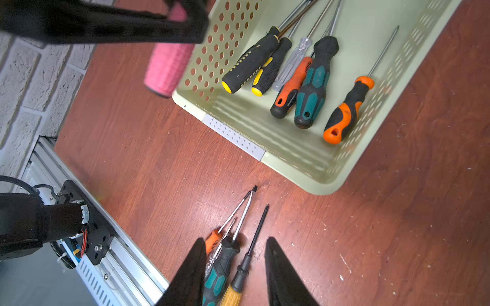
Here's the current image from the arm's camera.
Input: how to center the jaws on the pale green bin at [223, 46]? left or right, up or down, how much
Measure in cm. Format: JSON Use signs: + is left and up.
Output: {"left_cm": 2.5, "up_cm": 10.4}
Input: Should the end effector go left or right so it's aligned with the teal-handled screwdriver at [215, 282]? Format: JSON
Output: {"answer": "left"}
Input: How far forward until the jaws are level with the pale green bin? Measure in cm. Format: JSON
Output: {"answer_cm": 23.1}
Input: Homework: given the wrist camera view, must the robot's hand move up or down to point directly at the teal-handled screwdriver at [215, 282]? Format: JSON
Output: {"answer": "down"}
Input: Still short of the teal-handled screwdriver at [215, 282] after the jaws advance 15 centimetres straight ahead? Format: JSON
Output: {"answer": false}
